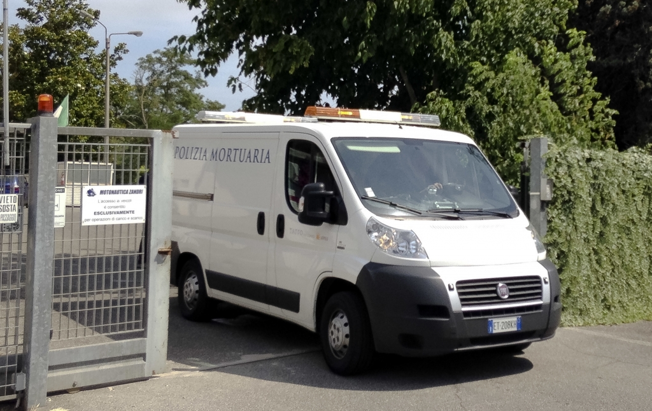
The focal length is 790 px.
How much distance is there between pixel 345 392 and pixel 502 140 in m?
7.29

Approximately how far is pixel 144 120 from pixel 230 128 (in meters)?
45.6

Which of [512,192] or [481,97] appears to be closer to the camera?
[512,192]

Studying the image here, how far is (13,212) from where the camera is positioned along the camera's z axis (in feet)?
18.0

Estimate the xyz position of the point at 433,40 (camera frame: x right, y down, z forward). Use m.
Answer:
(1.69, -2.61, 12.45)

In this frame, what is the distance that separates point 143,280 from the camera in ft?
20.8

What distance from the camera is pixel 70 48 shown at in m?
34.2

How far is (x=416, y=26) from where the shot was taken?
1271 cm

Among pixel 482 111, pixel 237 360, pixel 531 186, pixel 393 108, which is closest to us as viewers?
pixel 237 360

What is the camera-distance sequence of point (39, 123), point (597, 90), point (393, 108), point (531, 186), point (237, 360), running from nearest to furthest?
point (39, 123), point (237, 360), point (531, 186), point (393, 108), point (597, 90)

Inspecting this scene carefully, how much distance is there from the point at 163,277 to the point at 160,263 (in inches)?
4.7

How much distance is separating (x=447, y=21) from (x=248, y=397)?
866 centimetres

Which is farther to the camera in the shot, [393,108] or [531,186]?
[393,108]

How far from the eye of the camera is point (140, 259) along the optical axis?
630 cm

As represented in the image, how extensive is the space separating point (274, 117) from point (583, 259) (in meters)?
3.99

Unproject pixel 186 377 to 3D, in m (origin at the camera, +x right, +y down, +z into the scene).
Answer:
(-1.17, 1.45, 6.62)

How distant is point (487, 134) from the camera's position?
1269 cm

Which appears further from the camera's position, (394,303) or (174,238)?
(174,238)

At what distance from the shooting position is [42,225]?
18.2 feet

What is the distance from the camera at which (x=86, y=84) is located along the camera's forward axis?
34.3 metres

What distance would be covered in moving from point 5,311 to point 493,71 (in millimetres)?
9261

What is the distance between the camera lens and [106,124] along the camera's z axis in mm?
32562

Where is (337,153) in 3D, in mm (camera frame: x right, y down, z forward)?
(104, -460, 6992)
